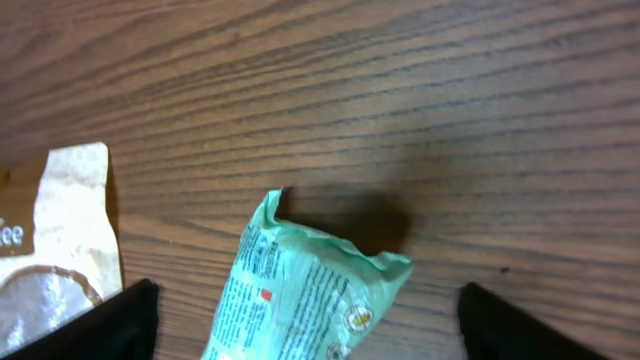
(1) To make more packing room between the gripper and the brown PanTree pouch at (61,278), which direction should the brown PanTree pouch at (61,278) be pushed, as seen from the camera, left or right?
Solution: left
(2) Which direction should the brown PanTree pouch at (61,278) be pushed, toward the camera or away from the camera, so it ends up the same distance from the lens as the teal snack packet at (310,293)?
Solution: toward the camera
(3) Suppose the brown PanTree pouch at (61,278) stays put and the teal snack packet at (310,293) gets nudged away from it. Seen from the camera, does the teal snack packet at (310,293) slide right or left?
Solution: right
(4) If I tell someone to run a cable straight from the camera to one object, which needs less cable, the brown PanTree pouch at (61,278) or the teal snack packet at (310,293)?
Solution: the teal snack packet
